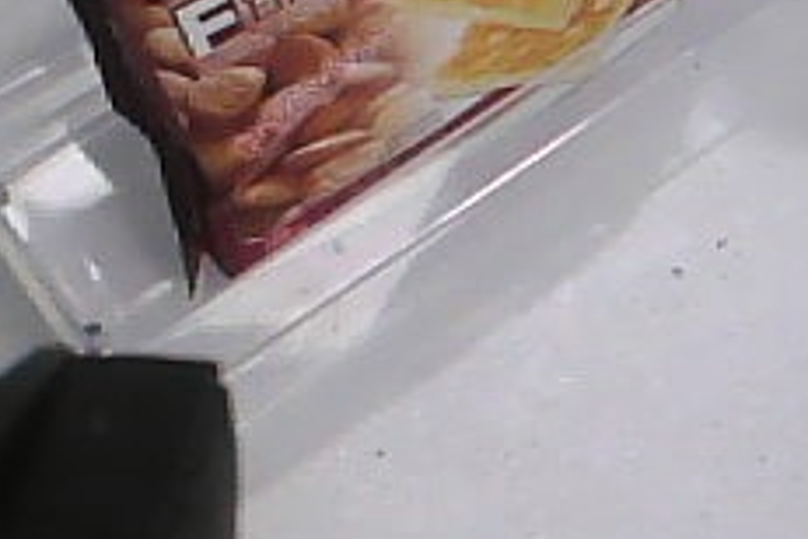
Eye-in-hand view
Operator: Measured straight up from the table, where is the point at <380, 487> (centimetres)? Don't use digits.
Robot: zero centimetres
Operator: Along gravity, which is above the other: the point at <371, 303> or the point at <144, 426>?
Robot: the point at <144, 426>
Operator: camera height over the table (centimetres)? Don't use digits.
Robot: thirty-five centimetres
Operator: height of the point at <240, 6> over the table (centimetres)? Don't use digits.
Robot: eight centimetres
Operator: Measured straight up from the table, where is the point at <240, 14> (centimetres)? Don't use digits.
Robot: eight centimetres
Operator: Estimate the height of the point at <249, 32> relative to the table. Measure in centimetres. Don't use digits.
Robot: eight centimetres
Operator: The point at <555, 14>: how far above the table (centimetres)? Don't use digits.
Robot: three centimetres
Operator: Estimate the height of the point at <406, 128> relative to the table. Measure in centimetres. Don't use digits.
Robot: three centimetres
